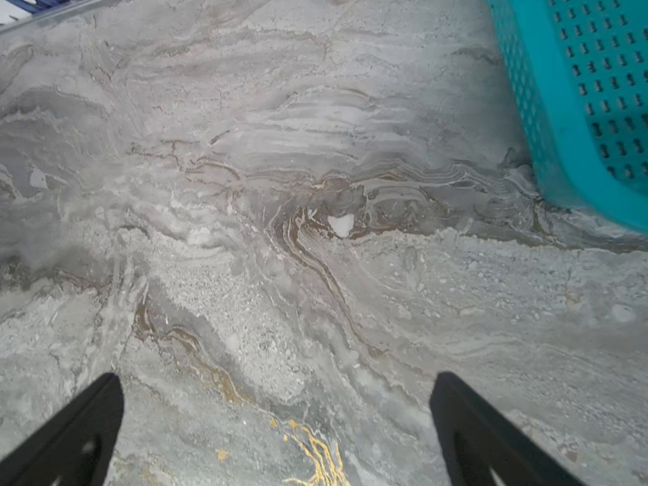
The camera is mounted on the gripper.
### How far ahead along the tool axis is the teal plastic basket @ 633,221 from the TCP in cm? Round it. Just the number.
5

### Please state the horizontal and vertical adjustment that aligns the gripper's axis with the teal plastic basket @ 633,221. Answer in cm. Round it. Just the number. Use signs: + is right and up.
[13, 3]

